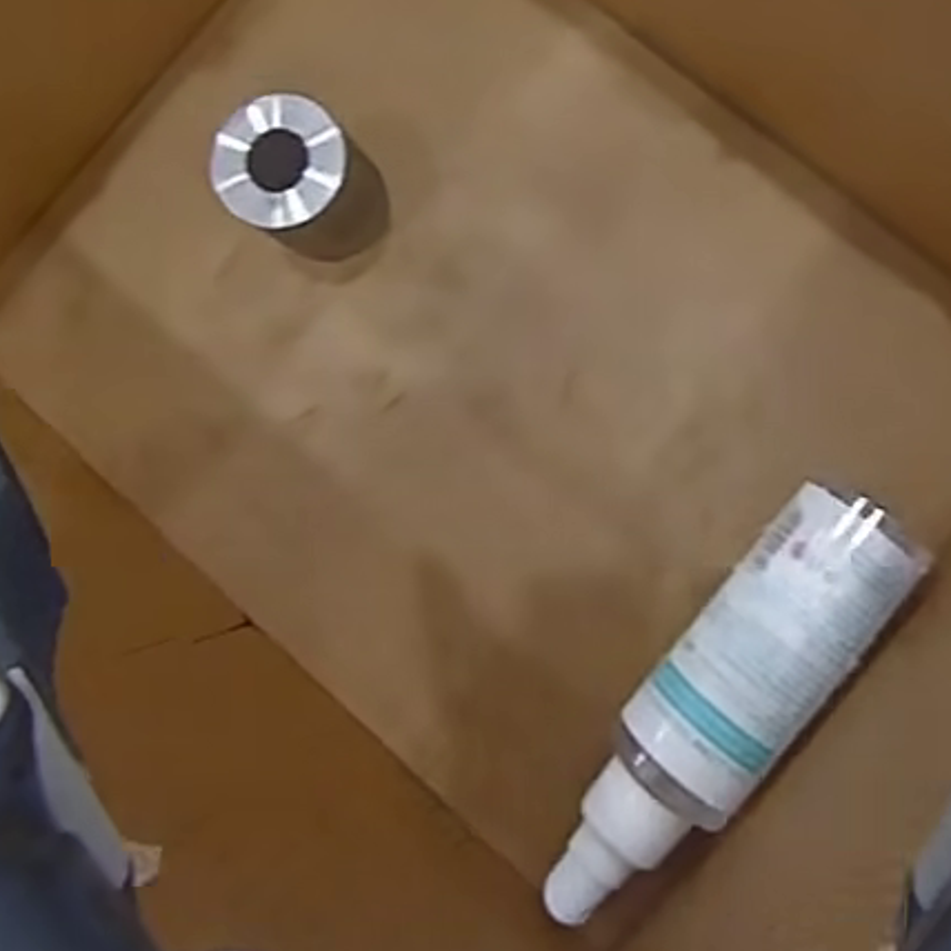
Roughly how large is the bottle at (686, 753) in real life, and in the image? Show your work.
Physical size ≈ 14.7 cm
Opposite edges: (554, 919), (884, 509)
Size in the image = √((884 − 554)² + (919 − 509)²) = 526 px
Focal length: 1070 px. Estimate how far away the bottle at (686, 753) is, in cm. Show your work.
Depth = focal length × physical size / size in the image = 1070 × 14.7 / 526 = 29.9 cm
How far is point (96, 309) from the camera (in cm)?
34.1
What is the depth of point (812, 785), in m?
0.253
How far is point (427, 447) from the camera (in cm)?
32.4
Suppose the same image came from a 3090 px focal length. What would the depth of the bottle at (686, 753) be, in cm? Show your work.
Depth = focal length × physical size / size in the image = 3090 × 14.7 / 526 = 86.4 cm
